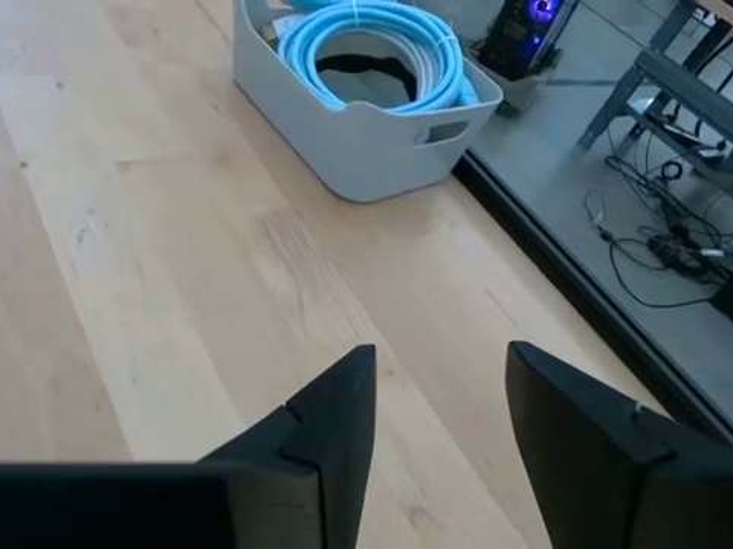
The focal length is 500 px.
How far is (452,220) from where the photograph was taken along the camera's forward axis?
392mm

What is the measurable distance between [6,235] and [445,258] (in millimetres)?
261

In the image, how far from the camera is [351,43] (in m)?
0.421

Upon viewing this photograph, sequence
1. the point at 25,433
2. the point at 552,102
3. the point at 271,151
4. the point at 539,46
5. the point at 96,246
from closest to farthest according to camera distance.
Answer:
1. the point at 25,433
2. the point at 96,246
3. the point at 271,151
4. the point at 539,46
5. the point at 552,102

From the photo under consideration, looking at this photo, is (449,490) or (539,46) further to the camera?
(539,46)

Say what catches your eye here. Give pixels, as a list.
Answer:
- white bin (361, 92)

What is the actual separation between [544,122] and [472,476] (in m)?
2.780

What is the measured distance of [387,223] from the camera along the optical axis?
365 mm

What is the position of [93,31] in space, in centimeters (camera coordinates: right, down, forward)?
(-21.7, -19.4, 40.4)

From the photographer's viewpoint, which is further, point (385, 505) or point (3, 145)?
point (3, 145)

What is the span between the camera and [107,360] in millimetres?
238

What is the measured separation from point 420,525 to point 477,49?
2667mm

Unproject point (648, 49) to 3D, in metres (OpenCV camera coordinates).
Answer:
(1.357, -1.085, 2.290)

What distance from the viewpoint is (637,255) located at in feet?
6.906

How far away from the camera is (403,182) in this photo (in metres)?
0.379

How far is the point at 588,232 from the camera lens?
2.094 meters

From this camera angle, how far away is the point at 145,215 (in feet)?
0.986

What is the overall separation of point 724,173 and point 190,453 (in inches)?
111.36
